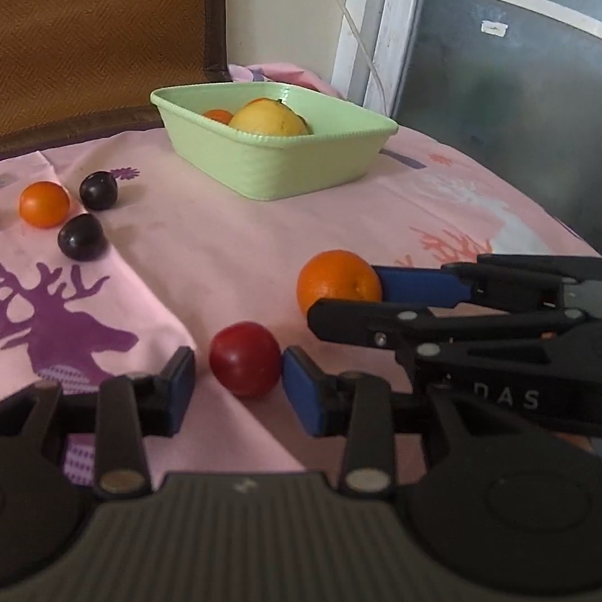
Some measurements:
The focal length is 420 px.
Width across the red plum near column 244, row 358, please. Report lengths in cm. Reply in plain English. The red plum near column 244, row 358 has a width of 2.6 cm.
